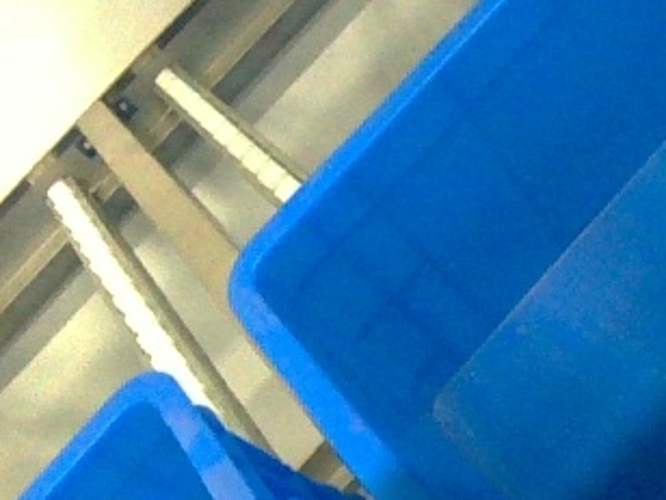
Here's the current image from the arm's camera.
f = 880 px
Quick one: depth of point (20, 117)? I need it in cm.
About 100.0 centimeters.
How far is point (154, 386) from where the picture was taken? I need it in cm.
About 40.7 centimeters.
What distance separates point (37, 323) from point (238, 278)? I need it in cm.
About 70.1 centimeters.
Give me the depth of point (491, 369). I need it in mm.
About 491 millimeters.
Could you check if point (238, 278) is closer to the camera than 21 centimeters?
No.
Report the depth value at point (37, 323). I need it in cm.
About 104.8 centimeters.
